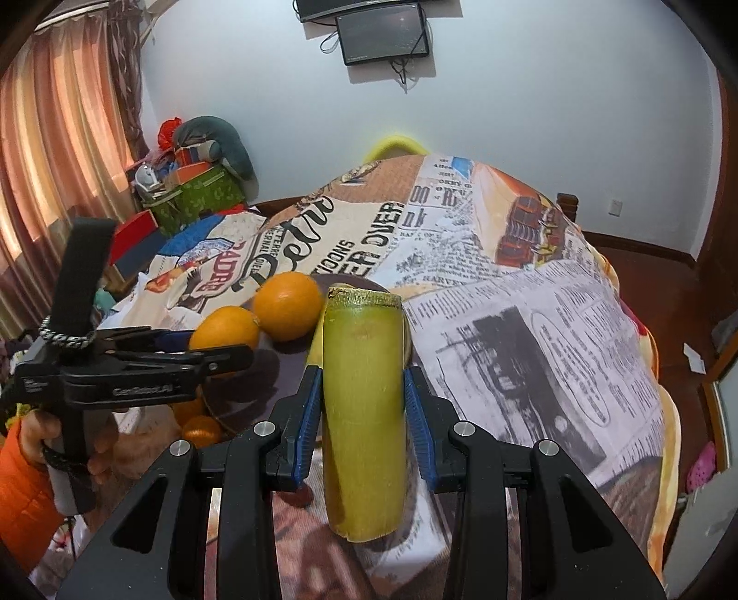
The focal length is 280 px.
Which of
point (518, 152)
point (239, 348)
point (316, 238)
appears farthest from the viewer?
point (518, 152)

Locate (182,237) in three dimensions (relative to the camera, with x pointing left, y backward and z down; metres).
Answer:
(0.675, -0.912, -0.262)

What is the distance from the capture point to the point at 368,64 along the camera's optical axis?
0.991 meters

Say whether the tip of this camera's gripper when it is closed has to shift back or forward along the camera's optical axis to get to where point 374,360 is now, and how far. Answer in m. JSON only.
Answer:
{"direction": "back", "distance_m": 0.018}

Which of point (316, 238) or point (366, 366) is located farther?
point (316, 238)

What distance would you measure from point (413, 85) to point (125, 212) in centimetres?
179.4

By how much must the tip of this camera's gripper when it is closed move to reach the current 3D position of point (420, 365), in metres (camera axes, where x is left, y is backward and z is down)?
(-0.047, -0.092, 0.010)

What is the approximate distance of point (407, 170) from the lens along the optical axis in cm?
53.9

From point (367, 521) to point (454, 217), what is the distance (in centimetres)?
44.2

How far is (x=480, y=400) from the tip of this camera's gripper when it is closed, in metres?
0.108

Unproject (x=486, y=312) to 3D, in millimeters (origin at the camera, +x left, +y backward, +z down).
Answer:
(-119, -252, 6)

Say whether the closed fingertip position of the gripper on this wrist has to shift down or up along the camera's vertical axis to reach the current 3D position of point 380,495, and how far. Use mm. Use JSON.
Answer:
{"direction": "down", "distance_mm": 39}

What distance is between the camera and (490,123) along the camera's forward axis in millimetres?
1037

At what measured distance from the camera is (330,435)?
104mm

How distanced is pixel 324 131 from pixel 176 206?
3.037 ft

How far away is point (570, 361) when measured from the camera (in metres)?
0.204

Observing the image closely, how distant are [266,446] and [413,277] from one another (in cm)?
26.9

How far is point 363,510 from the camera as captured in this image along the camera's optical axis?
9.2 cm

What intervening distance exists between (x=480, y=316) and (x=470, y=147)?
4.175ft

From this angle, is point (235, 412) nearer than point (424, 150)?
Yes

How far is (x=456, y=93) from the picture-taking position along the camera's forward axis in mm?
991

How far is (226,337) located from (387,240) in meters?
0.285

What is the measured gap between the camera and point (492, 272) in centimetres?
30.7

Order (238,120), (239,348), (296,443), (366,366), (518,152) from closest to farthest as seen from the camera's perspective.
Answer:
(296,443)
(366,366)
(239,348)
(518,152)
(238,120)

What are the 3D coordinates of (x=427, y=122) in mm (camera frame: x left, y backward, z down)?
(-319, -1135, -881)

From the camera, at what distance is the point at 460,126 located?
1.103m

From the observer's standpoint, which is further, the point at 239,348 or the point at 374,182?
the point at 374,182
